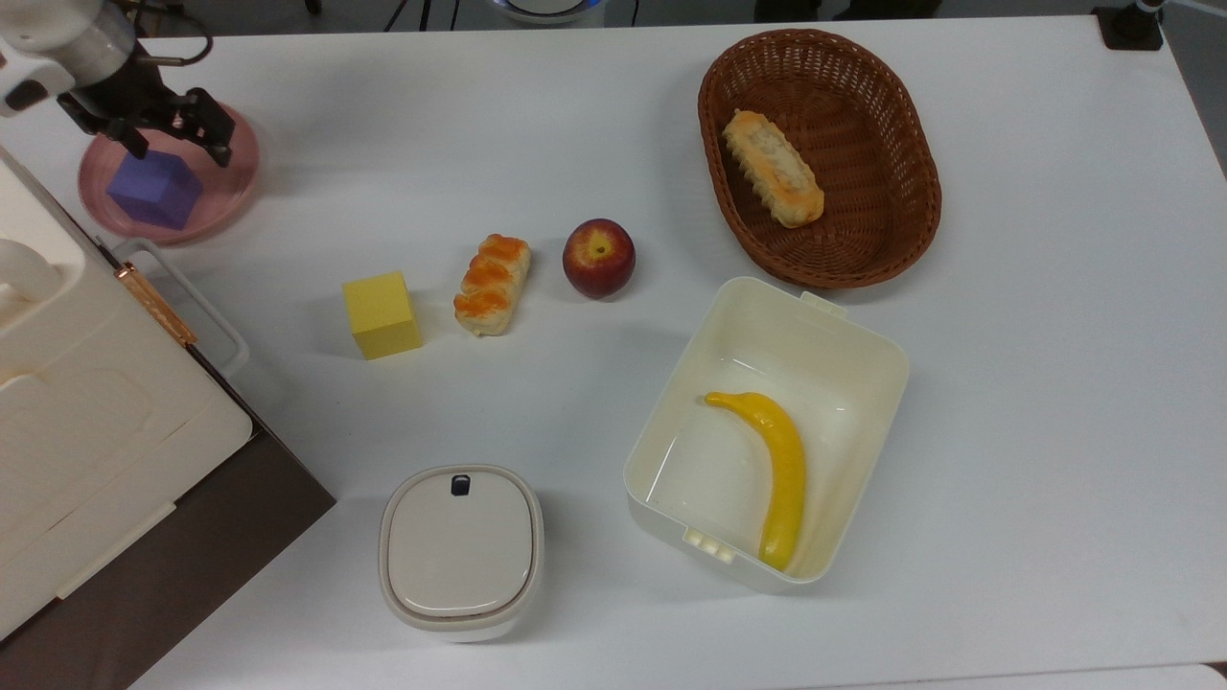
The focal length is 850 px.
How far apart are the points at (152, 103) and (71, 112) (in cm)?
9.8
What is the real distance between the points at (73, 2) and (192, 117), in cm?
14.6
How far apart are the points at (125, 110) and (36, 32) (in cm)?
11.0
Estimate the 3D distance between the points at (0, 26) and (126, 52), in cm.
8.8
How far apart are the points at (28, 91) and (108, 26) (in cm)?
8.4
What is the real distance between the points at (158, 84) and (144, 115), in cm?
3.9
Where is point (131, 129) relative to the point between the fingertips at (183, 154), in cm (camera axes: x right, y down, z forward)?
-4.2, -2.1, -2.1
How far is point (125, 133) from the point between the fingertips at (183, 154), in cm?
5.5
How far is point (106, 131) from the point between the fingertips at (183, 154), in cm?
7.2
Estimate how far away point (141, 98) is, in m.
0.762
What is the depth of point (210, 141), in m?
0.839
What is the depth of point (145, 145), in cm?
89.2
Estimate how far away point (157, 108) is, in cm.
78.9
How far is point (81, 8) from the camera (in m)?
0.665
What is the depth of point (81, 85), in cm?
72.9
